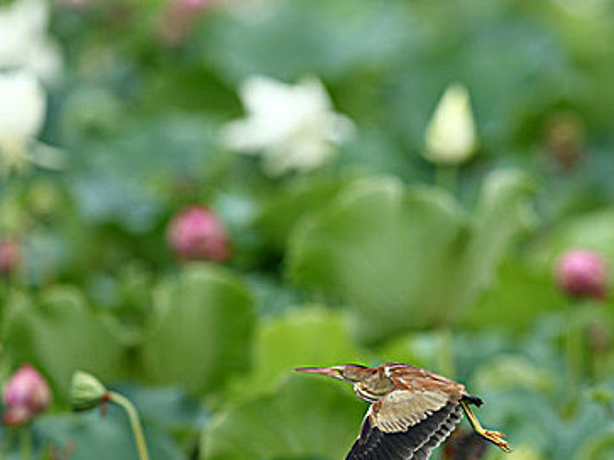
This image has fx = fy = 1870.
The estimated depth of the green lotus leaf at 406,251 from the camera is 9 feet.
